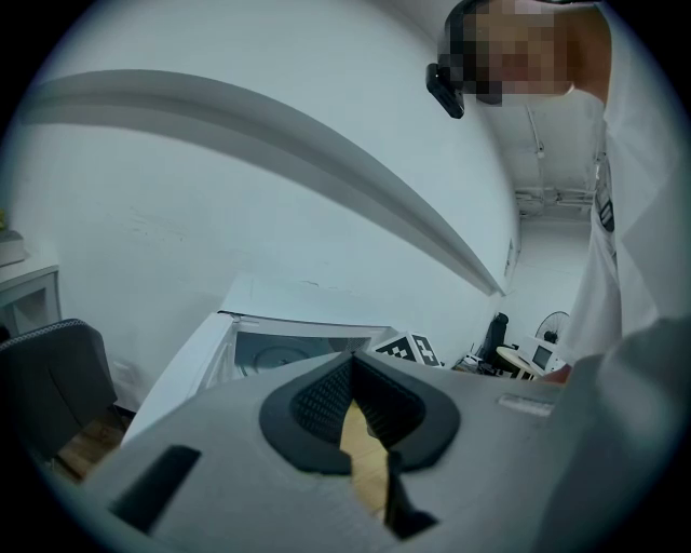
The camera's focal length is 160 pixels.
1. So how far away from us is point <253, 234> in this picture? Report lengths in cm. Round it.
I'd estimate 52 cm.
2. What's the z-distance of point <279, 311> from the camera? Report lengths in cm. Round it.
The depth is 27 cm.
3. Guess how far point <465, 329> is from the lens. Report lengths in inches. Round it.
Around 66 in.
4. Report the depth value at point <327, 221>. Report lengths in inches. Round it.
Depth: 25 in.
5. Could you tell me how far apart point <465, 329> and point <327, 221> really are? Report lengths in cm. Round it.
203 cm or so.
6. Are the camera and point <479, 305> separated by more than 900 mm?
Yes.
